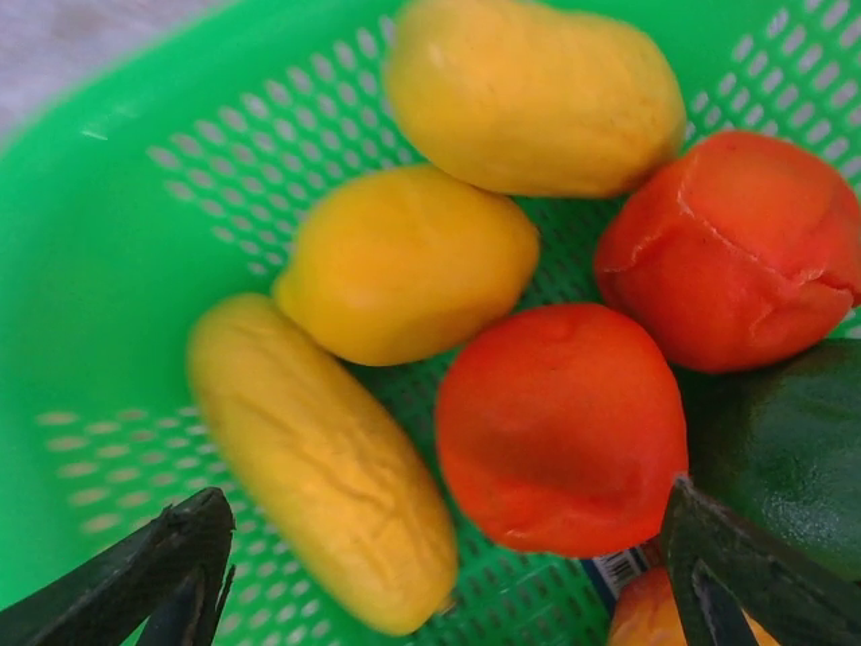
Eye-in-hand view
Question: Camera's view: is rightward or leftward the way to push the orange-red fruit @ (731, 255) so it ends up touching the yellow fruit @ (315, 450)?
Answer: leftward

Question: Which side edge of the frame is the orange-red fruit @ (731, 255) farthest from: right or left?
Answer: left

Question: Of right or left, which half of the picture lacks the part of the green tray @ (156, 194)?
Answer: right

